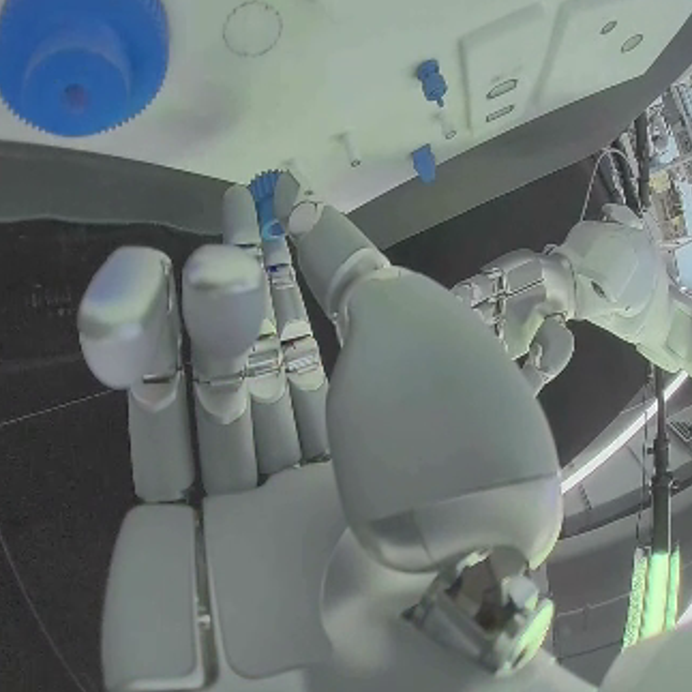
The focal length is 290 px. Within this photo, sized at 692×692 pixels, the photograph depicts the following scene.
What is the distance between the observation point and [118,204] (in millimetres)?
166

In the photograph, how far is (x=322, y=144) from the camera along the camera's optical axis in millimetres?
189

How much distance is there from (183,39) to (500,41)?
16.8cm

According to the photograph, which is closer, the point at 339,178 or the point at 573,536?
the point at 339,178

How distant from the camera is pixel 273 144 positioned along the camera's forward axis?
0.168m

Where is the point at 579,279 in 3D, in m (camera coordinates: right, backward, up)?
(0.234, -0.230, 0.045)

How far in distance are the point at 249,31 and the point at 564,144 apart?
510 millimetres

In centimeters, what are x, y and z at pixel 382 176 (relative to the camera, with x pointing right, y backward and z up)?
(4.0, -28.7, 14.5)

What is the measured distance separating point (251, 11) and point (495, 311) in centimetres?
28.3

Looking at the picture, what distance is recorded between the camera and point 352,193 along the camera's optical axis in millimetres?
306

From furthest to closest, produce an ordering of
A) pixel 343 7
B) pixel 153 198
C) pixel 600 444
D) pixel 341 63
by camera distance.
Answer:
1. pixel 600 444
2. pixel 153 198
3. pixel 341 63
4. pixel 343 7

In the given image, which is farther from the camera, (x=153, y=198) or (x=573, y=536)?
(x=573, y=536)

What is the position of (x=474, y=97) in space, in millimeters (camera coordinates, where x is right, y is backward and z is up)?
(101, -175, 151)

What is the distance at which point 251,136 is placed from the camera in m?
0.151

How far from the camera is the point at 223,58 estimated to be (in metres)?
0.092

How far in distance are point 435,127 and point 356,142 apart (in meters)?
0.075

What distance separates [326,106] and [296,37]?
0.055 m

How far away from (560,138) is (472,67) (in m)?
0.309

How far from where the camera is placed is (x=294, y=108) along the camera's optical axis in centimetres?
14.1

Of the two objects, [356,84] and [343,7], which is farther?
[356,84]

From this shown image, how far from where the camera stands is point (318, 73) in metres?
0.120

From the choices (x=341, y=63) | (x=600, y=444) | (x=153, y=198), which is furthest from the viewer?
(x=600, y=444)

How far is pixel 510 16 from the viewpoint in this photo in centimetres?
9.7
